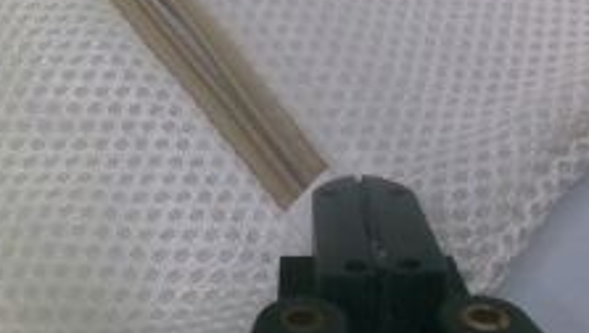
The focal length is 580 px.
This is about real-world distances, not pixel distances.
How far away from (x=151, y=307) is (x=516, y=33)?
9.7 centimetres

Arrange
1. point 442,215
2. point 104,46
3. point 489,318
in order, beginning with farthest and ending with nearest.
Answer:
point 104,46 > point 442,215 > point 489,318

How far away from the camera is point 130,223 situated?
100mm

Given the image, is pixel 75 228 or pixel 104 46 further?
pixel 104 46

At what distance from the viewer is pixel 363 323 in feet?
0.243

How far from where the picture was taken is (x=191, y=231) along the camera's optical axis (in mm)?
98

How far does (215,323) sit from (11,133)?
0.184 feet

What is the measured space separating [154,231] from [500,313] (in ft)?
0.191

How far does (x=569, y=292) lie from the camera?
113 mm

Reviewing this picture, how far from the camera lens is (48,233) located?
9.9 cm

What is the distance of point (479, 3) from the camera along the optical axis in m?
0.136

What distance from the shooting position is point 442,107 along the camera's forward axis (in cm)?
11.6

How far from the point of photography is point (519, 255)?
9.3 cm

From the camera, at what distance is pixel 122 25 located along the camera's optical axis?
0.136 metres

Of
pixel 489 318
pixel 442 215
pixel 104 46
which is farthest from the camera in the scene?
pixel 104 46

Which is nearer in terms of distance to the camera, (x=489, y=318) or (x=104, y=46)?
(x=489, y=318)

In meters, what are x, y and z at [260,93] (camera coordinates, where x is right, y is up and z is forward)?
(-0.007, 0.015, 0.120)

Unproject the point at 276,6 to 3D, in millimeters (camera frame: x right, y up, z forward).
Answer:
(-4, 37, 136)

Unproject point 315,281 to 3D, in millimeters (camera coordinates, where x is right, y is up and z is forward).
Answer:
(3, -16, 80)

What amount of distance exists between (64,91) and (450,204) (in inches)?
3.12

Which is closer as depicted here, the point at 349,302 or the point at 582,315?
the point at 349,302

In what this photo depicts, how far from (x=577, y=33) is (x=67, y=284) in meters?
0.116
